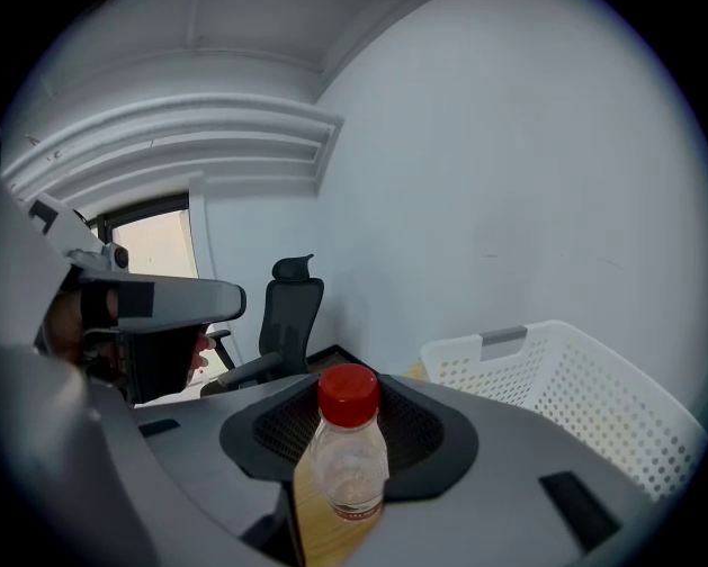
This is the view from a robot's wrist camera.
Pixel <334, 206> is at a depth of 122.8 cm.
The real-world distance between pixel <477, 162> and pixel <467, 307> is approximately 58.5 cm.
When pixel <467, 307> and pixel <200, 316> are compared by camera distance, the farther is pixel <467, 307>.
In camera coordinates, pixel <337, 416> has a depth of 8.2 cm.
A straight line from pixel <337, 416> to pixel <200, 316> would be 10.0 cm long.
